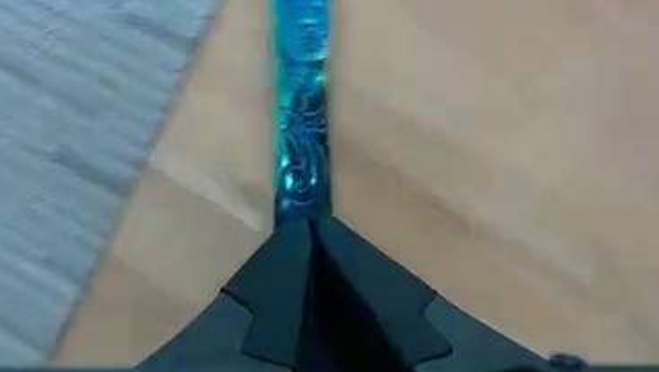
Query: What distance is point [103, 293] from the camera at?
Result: approximately 12.4 centimeters
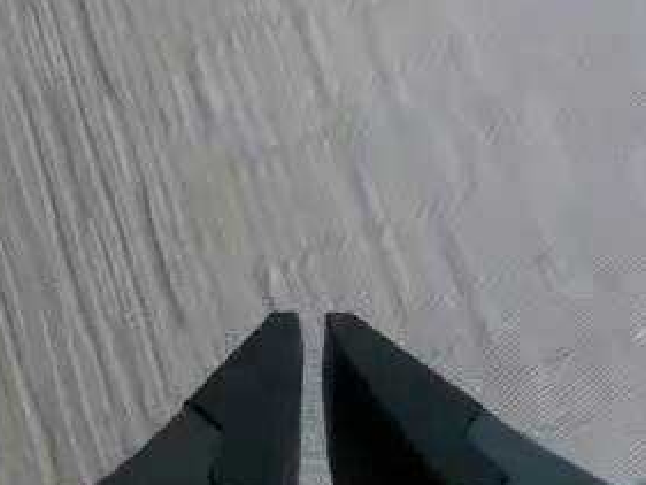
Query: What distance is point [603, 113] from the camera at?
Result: approximately 19.9 centimeters
